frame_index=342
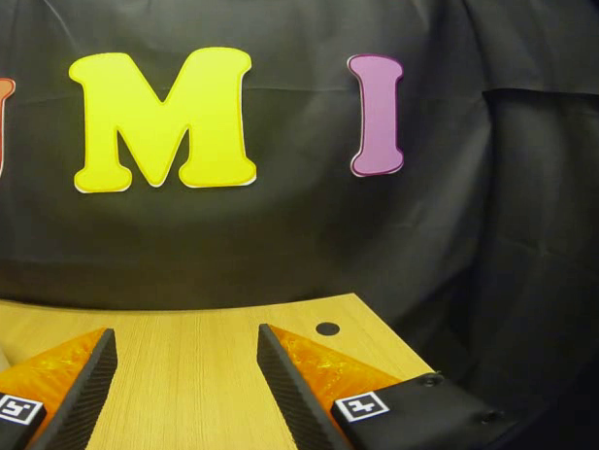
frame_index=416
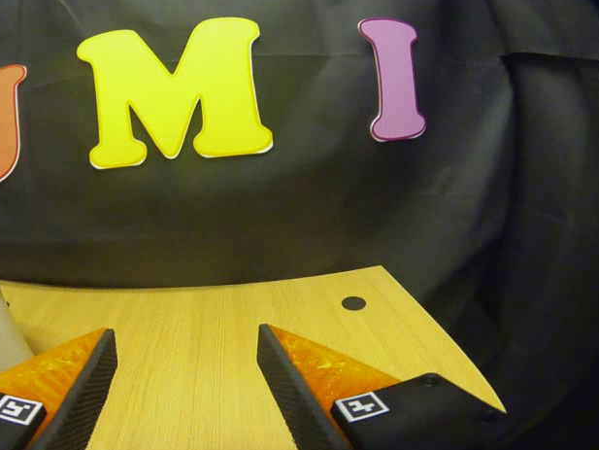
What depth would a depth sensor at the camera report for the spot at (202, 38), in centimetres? 46.4 centimeters
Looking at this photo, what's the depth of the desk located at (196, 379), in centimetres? 43.8 centimeters
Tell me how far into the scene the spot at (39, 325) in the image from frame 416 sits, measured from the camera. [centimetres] 46.1 centimeters
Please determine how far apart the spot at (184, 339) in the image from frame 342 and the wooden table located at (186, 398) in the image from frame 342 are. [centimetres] 18.1 centimeters
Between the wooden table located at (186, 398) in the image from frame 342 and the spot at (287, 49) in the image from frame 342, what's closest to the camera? The wooden table located at (186, 398) in the image from frame 342
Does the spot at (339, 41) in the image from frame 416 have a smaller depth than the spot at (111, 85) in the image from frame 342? No
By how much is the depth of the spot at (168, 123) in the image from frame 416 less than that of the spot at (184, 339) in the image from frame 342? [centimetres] 8.0 centimeters
